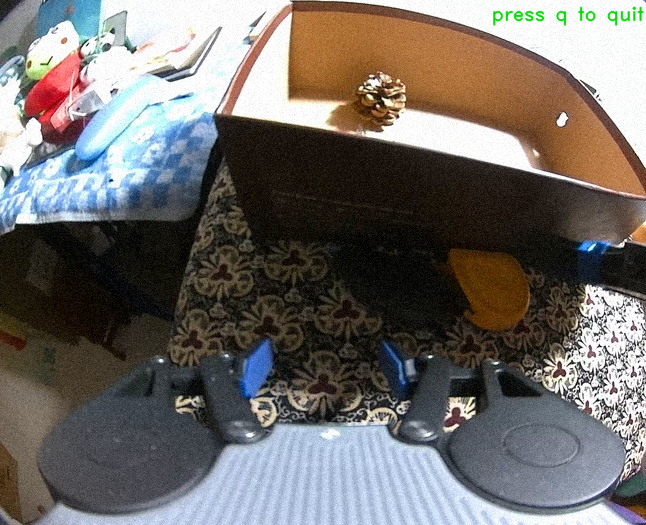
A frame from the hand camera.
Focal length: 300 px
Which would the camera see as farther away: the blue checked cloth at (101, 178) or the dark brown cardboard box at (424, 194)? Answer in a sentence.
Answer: It's the blue checked cloth.
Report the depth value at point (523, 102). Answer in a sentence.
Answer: That's 0.258 meters.
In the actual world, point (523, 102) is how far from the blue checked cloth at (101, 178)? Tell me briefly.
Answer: 0.485 meters
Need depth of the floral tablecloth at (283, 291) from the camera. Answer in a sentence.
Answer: It's roughly 0.192 meters from the lens.
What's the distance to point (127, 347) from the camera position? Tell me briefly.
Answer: Approximately 0.822 meters.
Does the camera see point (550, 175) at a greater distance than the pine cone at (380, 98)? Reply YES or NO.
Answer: NO
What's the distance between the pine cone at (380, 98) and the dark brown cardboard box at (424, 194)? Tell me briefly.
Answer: approx 0.160 meters
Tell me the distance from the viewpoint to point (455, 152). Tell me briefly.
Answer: Maybe 0.105 meters.
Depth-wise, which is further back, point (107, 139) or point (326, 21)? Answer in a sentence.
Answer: Point (107, 139) is further away.
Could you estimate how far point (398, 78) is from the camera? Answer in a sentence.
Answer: It's 0.263 meters away.
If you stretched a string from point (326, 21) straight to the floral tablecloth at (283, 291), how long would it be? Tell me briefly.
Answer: Roughly 0.245 meters.
